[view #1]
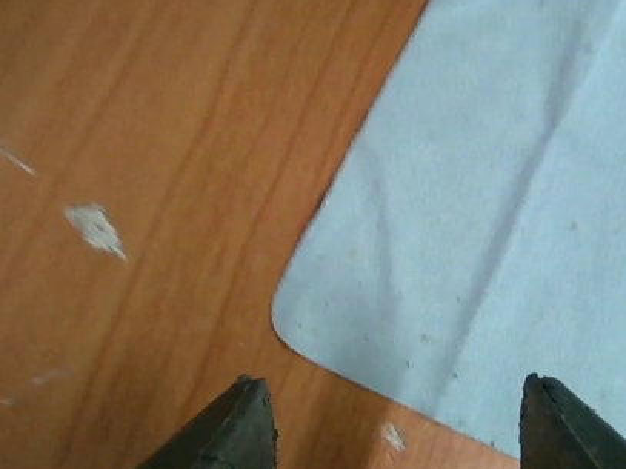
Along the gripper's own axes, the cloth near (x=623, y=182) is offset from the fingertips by 5.4 cm right, 1.5 cm up and 5.9 cm forward.
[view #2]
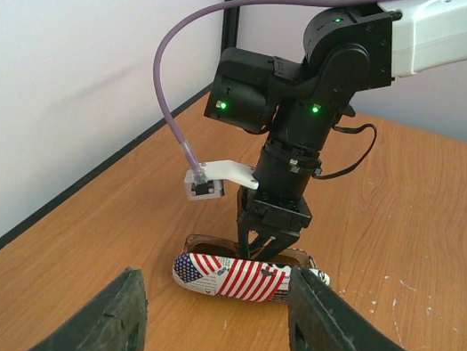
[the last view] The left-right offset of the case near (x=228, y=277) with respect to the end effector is 1.3 cm right.
